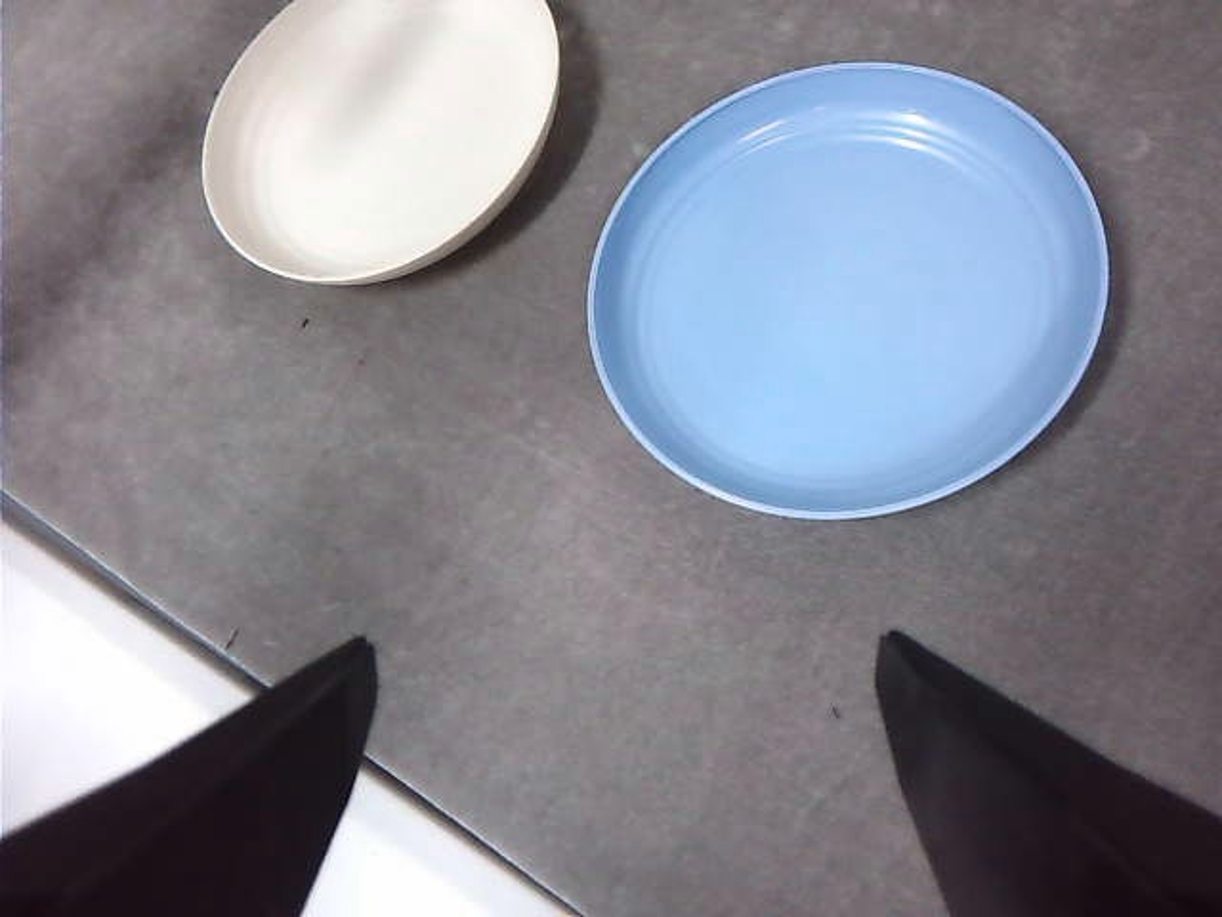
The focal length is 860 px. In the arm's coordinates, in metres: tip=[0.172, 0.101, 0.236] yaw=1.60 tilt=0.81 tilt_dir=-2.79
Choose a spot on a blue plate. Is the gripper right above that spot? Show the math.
Blue plate: pixel (850, 272)
Going straight down, the gripper lands at: (808, 753)
Offset right in the image ≈ 0.032 m
Offset up in the image ≈ 0.192 m
Image right, in the arm's axes = (cos(yaw), sin(yaw)) = (cos(1.60), sin(1.60)) = (-0.029, 1.000)
Image up, in the arm's axes = (-sin(yaw), cos(yaw)) = (-1.000, -0.029)
Move = offset right × image right + offset up × image up = 0.032 × (-0.029, 1.000) + 0.192 × (-1.000, -0.029) = (-0.193, 0.026) m
Goal = tip + move = (0.172, 0.101) + (-0.193, 0.026) = (-0.021, 0.127) m
Distance to move = √((-0.193)² + 0.026²) = 0.195 m
Lined up (within 0.02 m)? 0.195 ≥ 0.02, so no
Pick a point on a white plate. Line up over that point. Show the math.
White plate: pixel (375, 125)
Going straight down, the gripper lands at: (808, 753)
Offset right in the image ≈ -0.202 m
Offset up in the image ≈ 0.316 m
Image right, in the arm's axes = (cos(yaw), sin(yaw)) = (cos(1.60), sin(1.60)) = (-0.029, 1.000)
Image up, in the arm's axes = (-sin(yaw), cos(yaw)) = (-1.000, -0.029)
Move = offset right × image right + offset up × image up = -0.202 × (-0.029, 1.000) + 0.316 × (-1.000, -0.029) = (-0.310, -0.211) m
Goal = tip + move = (0.172, 0.101) + (-0.310, -0.211) = (-0.138, -0.110) m
Distance to move = √((-0.310)² + (-0.211)²) = 0.375 m
Lined up already (within 0.02 m)? 0.375 ≥ 0.02, so no
